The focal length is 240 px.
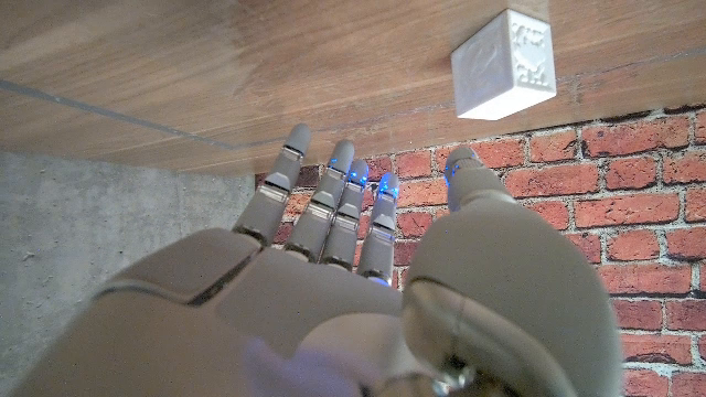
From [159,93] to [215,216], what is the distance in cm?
48.8

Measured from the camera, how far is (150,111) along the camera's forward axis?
264 millimetres

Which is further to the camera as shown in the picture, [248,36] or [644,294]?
[644,294]

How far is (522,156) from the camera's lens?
544 millimetres

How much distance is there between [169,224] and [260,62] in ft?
1.63

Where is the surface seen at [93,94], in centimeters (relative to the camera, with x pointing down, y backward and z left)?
(-9.4, -22.1, 23.8)

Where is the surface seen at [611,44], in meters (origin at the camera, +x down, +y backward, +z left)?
(-0.144, -0.235, -0.243)

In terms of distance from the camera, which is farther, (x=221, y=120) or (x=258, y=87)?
(x=221, y=120)

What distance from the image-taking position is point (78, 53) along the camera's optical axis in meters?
0.17

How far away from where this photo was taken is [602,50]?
0.24 m

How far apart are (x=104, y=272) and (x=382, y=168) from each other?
57.4 cm

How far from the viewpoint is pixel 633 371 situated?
1.693 ft

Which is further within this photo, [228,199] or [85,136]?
[228,199]

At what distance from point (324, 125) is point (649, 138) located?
646 millimetres

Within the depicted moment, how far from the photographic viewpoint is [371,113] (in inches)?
13.23

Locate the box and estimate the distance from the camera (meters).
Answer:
[504,64], 0.178 meters

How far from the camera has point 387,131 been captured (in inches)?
17.04

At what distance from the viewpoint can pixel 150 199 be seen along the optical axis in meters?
0.51
